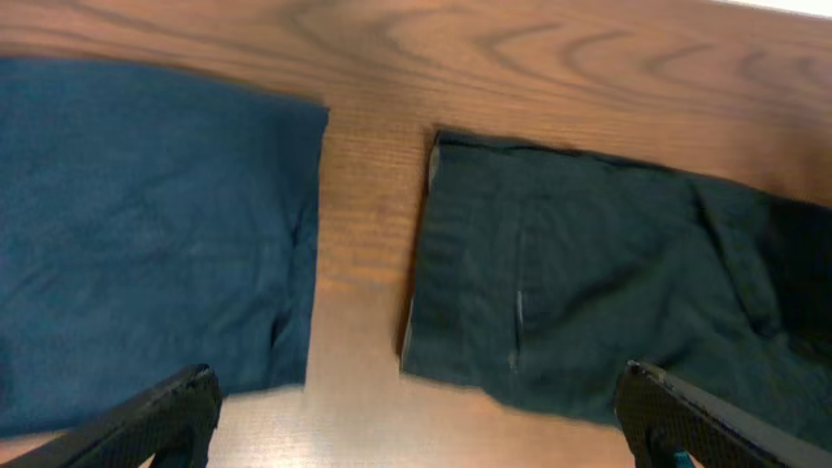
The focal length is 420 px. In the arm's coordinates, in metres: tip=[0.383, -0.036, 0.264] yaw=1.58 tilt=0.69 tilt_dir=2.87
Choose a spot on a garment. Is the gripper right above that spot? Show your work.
Garment: pixel (602, 260)
Going straight down, the gripper lands at: (342, 338)
Gap right in the image ≈ 0.243 m
Gap up in the image ≈ 0.075 m
Image right, in the arm's axes = (cos(yaw), sin(yaw)) = (cos(1.58), sin(1.58)) = (-0.009, 1.000)
Image up, in the arm's axes = (-sin(yaw), cos(yaw)) = (-1.000, -0.009)
Move = gap right × image right + gap up × image up = 0.243 × (-0.009, 1.000) + 0.075 × (-1.000, -0.009) = (-0.077, 0.242) m
Target = tip + move = (0.383, -0.036) + (-0.077, 0.242) = (0.306, 0.206) m
Length of the move = √((-0.077)² + 0.242²) = 0.254 m
Lined up (within 0.02 m)? 0.254 ≥ 0.02, so no
